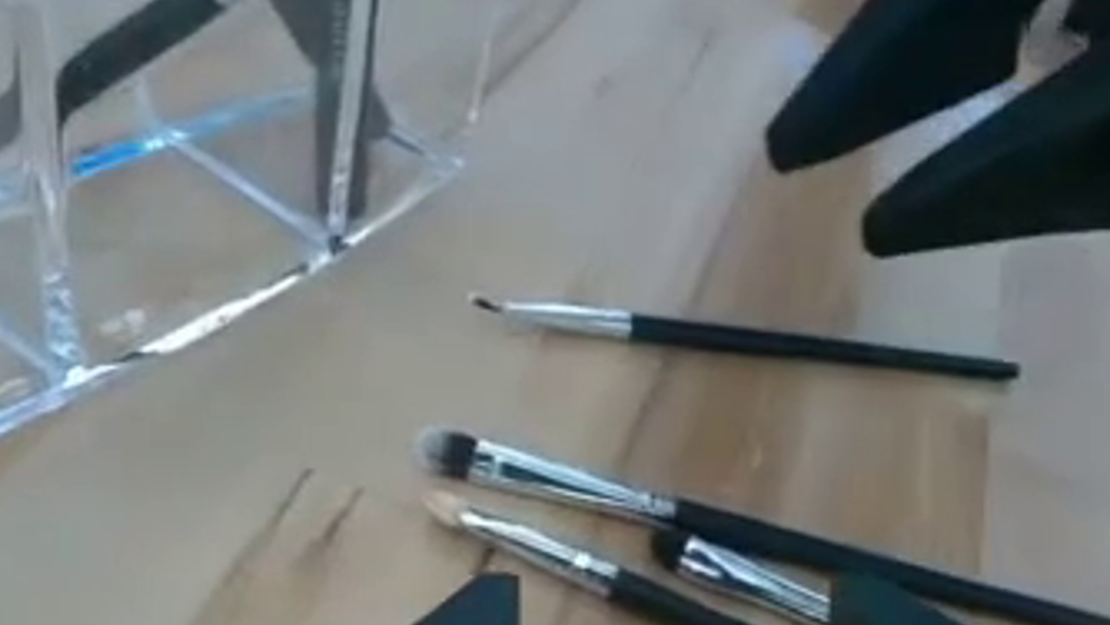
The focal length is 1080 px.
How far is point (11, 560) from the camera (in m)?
0.174
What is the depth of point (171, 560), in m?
0.181
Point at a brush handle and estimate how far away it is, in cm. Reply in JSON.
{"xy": [772, 543], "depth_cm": 21.2}
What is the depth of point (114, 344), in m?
0.211
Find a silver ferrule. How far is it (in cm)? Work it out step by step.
Pixel: (506, 467)
Edges: (475, 461), (671, 510)
Size in pixels = √((671 - 475)² + (510 - 461)²) = 202 px
Physical size ≈ 4.0 cm
Distance = focal length · physical size / size in pixels = 1080 · 4.0 / 202 = 21.4 cm
